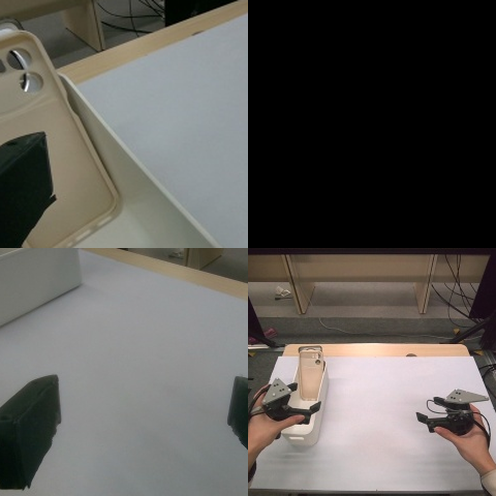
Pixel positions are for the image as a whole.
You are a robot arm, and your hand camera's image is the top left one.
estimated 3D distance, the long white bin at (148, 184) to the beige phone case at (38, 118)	116 mm
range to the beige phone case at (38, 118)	235 mm
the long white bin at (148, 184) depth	164 mm
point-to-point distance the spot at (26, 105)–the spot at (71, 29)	2012 mm
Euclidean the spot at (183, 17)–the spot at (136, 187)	1566 mm
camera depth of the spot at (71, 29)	2104 mm
